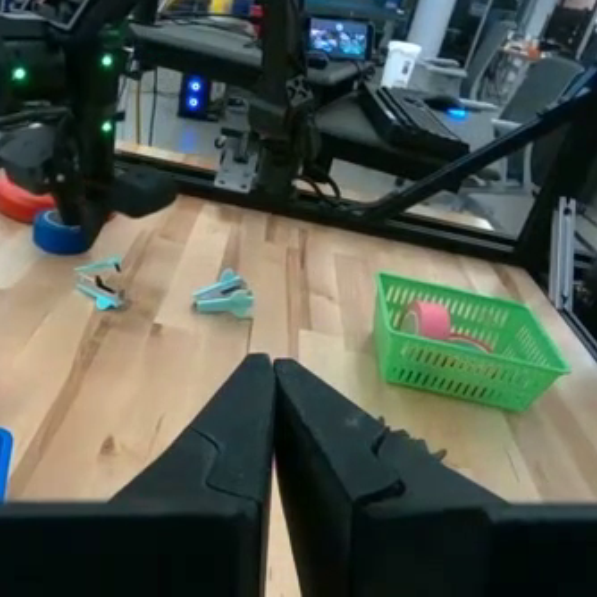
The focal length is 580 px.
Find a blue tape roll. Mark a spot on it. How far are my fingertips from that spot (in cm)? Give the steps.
Where the fingertips would meet: pixel (273, 384), depth ≈ 11.0 cm
Blue tape roll: pixel (58, 238), depth ≈ 60.9 cm
Ahead = object depth - fingertip depth = 60.9 - 11.0 = 49.9 cm
Right of the fingertips ≈ -18.0 cm
Down from the fingertips ≈ -6.5 cm
Straight-line distance = √(ahead² + right² + down²) = √(49.9² + (-18.0)² + (-6.5)²) = 53.4 cm
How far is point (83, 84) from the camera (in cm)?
48.6
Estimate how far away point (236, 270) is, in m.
0.661
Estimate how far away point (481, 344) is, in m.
0.581
